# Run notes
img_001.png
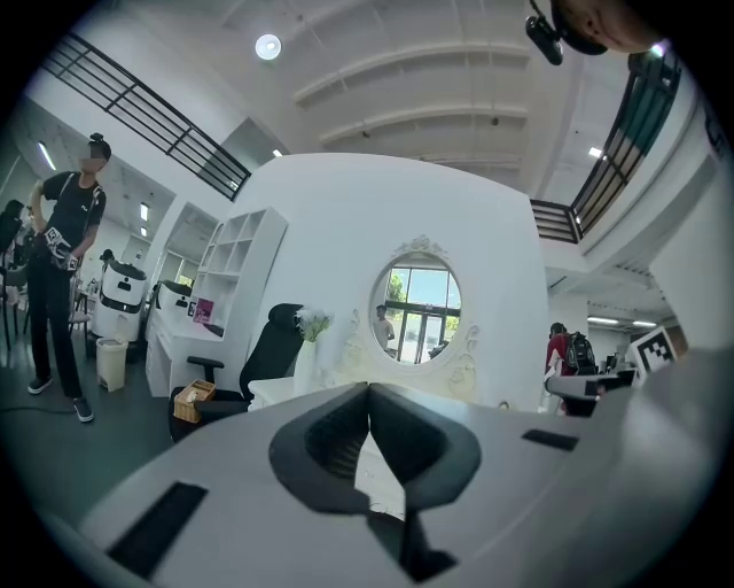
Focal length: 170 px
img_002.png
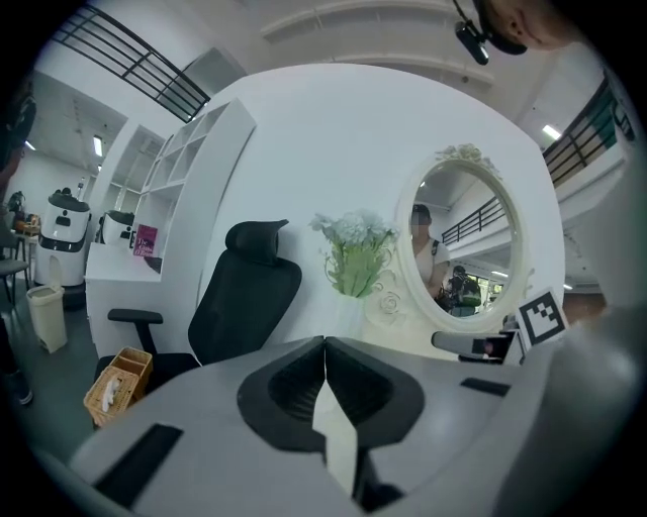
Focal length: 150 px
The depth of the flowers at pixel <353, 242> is 8.3 in.
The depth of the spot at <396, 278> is 17.5 in.
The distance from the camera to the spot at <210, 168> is 26.5 in.
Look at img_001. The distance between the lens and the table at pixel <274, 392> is 23.0 in.
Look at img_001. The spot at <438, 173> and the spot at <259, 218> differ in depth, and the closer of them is the spot at <438, 173>.
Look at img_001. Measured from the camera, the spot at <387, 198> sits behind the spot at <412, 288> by 9.8 in.
